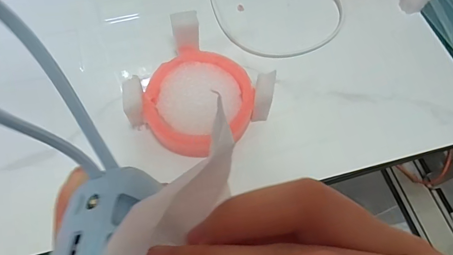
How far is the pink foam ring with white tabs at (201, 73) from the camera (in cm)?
31.3
